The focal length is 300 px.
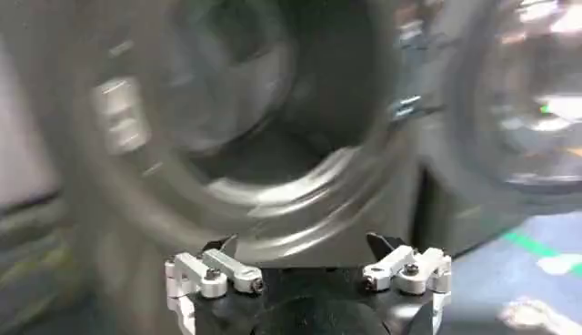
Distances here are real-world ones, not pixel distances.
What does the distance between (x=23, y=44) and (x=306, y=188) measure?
0.460 m

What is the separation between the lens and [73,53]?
333 millimetres

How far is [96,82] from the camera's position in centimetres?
35.8

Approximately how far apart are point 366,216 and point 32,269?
2.824 ft

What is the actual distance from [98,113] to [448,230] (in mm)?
862

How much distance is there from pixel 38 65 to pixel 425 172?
0.744 meters

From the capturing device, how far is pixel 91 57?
344 millimetres

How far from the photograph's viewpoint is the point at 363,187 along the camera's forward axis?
632 millimetres

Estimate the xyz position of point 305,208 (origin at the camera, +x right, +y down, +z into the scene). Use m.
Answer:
(0.026, 0.074, 0.598)

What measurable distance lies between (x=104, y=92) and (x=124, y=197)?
0.473ft

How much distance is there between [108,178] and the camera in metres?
0.402

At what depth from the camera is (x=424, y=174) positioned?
0.740 meters

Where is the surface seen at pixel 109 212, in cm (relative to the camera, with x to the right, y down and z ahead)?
(-25.8, 5.8, 42.1)

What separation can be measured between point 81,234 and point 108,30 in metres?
0.288

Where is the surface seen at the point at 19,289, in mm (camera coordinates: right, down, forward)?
(-697, 301, 765)

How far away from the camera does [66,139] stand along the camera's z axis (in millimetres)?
365

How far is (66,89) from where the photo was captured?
1.134ft

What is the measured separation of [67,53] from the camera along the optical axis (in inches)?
13.03
